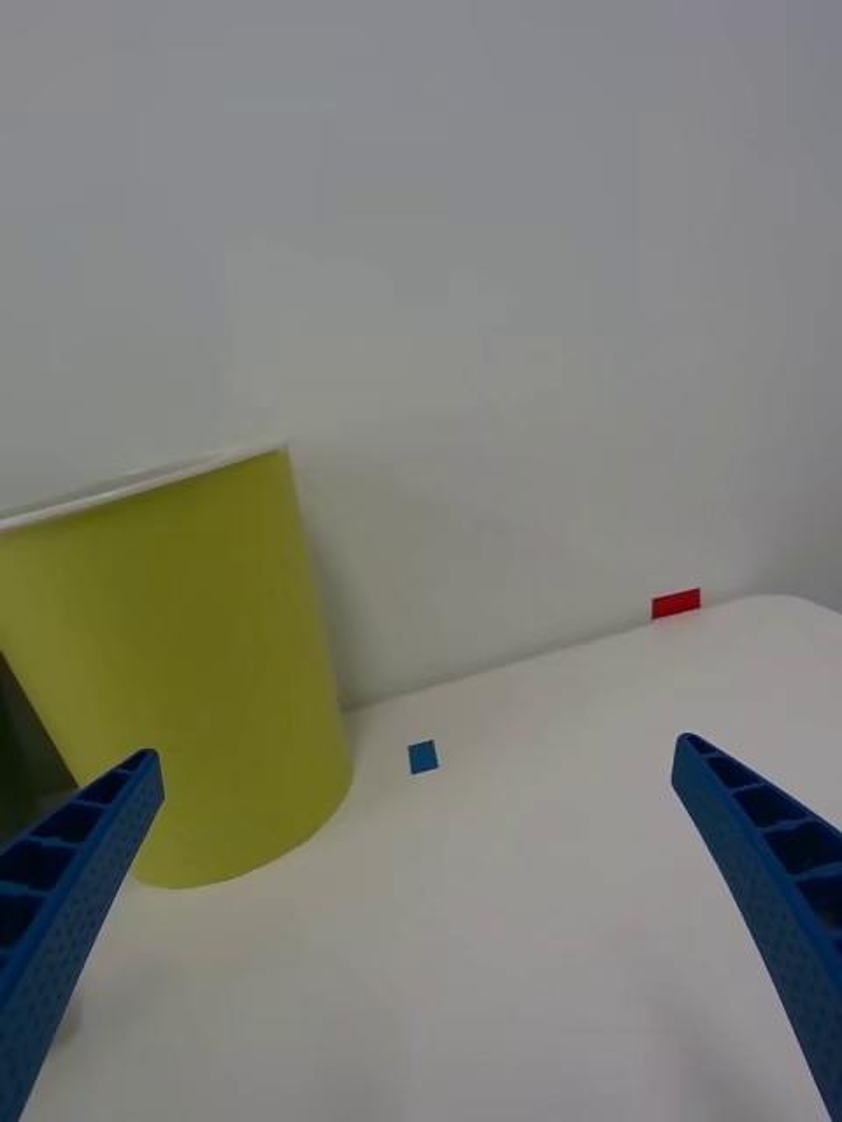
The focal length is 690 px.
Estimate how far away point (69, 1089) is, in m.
0.288
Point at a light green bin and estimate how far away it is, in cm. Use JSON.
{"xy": [176, 684], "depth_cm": 35.4}
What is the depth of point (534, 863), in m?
0.349
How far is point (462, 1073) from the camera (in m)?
0.253
